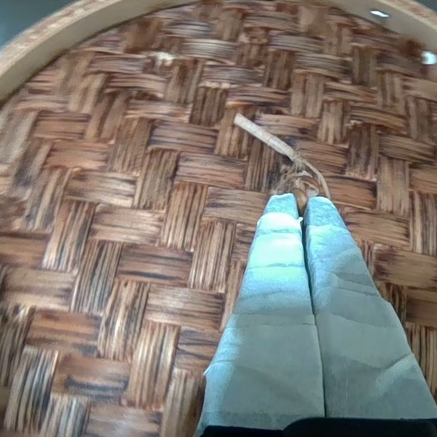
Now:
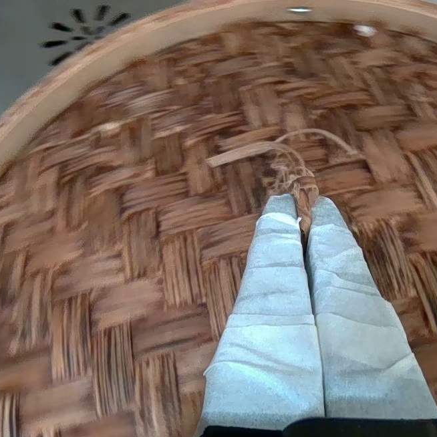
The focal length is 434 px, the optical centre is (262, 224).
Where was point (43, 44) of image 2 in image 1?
out of view
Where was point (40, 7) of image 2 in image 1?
out of view
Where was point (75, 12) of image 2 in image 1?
out of view
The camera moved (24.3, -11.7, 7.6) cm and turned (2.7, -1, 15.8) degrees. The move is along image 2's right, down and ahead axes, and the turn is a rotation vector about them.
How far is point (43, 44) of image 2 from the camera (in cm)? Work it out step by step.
Match in image 1: out of view, so can't triangulate
Depth ≈ 35.5 cm
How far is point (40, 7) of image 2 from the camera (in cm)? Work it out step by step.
Match in image 1: out of view, so can't triangulate
Depth ≈ 37.4 cm
